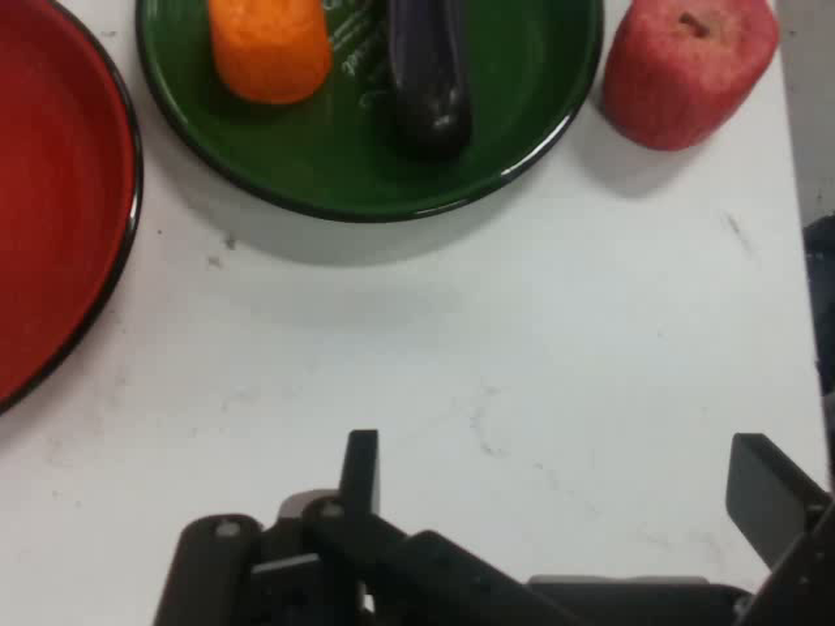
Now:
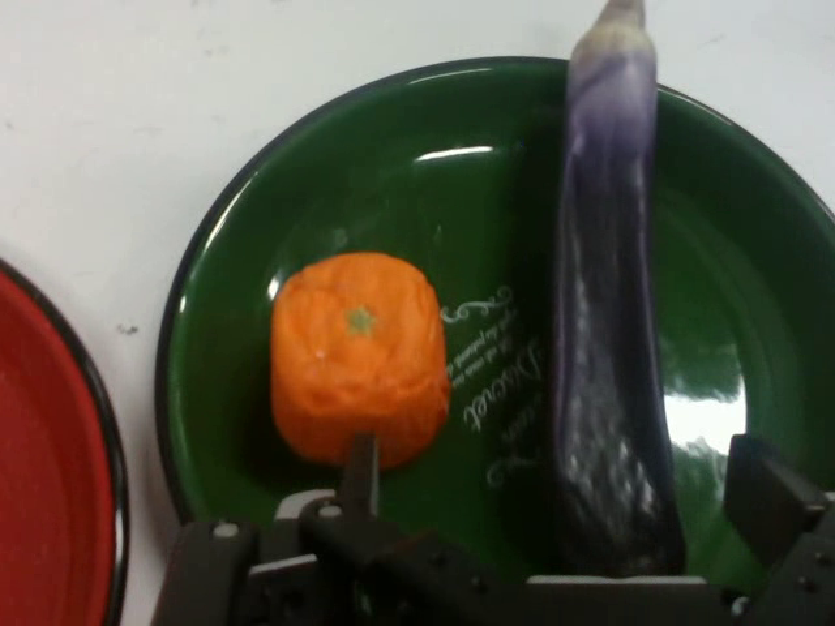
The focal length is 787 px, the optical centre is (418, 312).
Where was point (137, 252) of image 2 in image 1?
out of view
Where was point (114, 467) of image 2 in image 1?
[120, 88]
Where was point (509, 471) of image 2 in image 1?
[374, 97]
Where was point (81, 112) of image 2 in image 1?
out of view
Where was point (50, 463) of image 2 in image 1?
[74, 108]
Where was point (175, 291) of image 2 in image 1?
out of view
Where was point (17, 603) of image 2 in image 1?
[69, 192]
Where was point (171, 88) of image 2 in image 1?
out of view
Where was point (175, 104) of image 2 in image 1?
out of view
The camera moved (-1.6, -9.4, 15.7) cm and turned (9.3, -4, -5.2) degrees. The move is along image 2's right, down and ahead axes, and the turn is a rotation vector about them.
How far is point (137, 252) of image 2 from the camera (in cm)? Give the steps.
In image 1: out of view, so can't triangulate
Estimated depth ≈ 28.8 cm
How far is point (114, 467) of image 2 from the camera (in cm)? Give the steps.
In image 1: (120, 88)
Lens distortion: small
With the camera's turn undone = (120, 88) rotated by (-9.3, 4, 5.2) degrees = (205, 202)
Shift in y = 202 - 467 = -265 px
Pixels from centre = 202 - 312 = -110 px
Depth = (focal length × move down - pixels from centre × move ahead) / shift = (787 × (-9.4) - (-110) × 15.7) / (-265) = (-7397.8 - (-1727)) / (-265) = -5670.8 / (-265) = 21.4 cm
